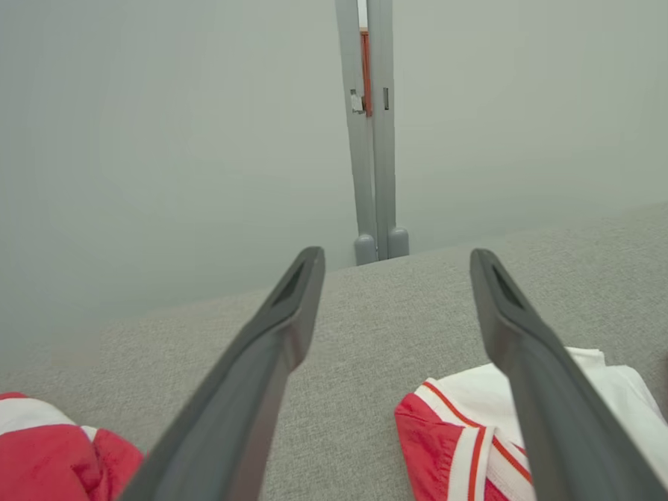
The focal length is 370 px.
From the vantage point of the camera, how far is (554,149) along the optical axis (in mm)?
654

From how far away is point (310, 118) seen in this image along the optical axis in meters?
0.566

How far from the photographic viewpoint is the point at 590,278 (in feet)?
1.066

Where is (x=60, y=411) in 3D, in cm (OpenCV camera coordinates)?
(-19.1, 11.3, 27.7)

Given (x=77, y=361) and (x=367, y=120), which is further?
(x=367, y=120)

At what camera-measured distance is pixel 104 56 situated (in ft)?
1.613

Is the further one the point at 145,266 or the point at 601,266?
the point at 145,266

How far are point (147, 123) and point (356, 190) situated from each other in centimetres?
32.4

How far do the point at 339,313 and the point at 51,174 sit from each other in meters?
0.486

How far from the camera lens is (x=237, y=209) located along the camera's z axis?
620mm

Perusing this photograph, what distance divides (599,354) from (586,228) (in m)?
0.248

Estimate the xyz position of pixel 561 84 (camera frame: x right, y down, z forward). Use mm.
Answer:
(405, -298, 591)

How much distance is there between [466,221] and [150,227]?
55.8 cm

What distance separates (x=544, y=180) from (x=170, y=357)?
27.83 inches

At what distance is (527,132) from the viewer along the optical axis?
0.628 m

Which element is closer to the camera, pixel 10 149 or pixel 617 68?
pixel 10 149

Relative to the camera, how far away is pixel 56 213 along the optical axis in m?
0.577

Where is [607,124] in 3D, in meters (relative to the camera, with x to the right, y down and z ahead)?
(0.540, -0.252, 0.644)

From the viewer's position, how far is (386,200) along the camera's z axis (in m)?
0.659

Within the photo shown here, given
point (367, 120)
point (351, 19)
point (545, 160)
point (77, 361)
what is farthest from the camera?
point (545, 160)

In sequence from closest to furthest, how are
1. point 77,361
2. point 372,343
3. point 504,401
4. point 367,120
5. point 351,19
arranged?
1. point 504,401
2. point 372,343
3. point 77,361
4. point 351,19
5. point 367,120

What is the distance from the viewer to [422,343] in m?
0.282

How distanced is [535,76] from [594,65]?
12.4 centimetres
